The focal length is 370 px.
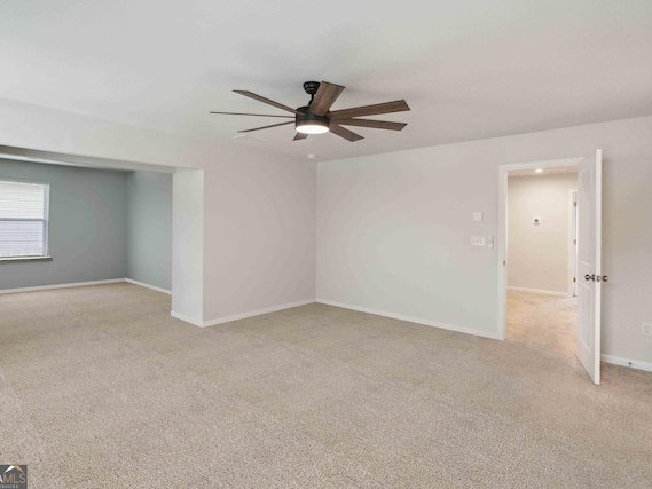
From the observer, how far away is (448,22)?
198 cm

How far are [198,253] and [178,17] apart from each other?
3398mm

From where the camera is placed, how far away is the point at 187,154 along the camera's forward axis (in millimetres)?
4647

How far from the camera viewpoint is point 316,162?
6268 millimetres

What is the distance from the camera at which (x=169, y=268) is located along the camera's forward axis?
23.0ft

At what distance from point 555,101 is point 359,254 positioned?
132 inches

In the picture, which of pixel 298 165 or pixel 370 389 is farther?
pixel 298 165

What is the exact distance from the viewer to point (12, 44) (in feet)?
7.36

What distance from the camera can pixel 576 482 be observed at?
1.98m

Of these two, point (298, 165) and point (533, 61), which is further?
point (298, 165)

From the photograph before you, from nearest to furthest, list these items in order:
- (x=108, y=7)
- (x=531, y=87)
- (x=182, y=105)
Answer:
1. (x=108, y=7)
2. (x=531, y=87)
3. (x=182, y=105)

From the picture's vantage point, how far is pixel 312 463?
6.92 feet

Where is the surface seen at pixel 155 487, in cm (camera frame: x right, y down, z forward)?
(-89, 126, 189)

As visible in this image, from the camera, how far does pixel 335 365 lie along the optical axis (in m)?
3.56

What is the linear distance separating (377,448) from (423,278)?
317cm

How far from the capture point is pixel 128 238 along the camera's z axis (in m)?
8.25

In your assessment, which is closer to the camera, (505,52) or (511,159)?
(505,52)

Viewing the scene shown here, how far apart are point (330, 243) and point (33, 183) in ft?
19.3

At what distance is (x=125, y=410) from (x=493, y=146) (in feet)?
15.3

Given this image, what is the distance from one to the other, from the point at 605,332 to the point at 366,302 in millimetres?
3000

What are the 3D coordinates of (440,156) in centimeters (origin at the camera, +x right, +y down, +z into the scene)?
(154, -119, 494)

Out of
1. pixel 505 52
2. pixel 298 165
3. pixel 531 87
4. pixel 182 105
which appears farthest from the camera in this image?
pixel 298 165

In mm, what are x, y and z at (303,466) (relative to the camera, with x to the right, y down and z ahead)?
(-131, 1261, 2075)
